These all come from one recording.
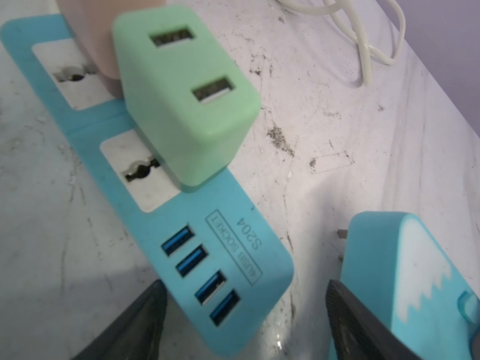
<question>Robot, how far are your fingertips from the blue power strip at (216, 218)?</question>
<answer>approx 3.7 centimeters</answer>
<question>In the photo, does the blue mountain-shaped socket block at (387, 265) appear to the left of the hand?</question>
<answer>No.</answer>
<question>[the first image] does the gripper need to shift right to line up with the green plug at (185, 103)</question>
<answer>No.</answer>
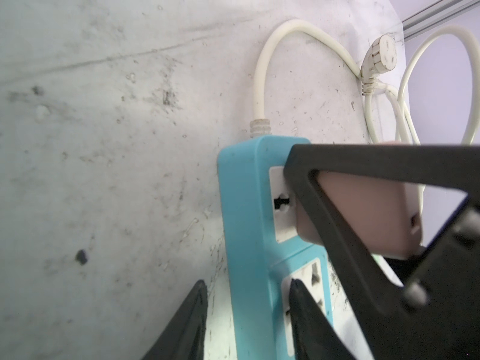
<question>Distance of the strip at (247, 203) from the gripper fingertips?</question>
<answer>Around 4.0 centimeters, I'd say.</answer>
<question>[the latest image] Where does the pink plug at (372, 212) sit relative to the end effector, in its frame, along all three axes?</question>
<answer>4.6 centimeters to the right, 4.3 centimeters up and 0.1 centimeters back from the fingertips.</answer>
